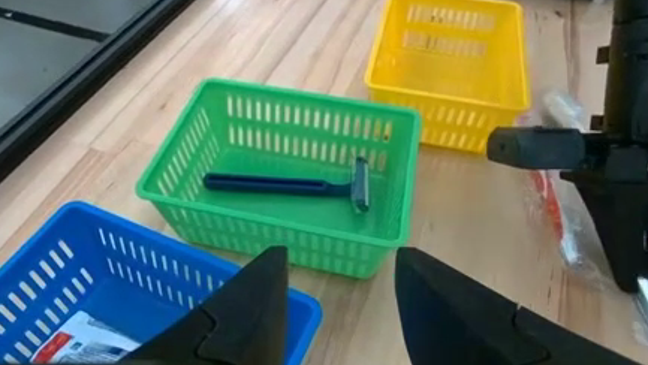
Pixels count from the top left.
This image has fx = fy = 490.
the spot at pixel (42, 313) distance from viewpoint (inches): 9.8
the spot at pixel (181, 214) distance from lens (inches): 10.7
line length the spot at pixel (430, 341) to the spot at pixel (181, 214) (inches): 8.3
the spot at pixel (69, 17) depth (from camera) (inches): 82.5
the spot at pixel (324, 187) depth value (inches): 13.2
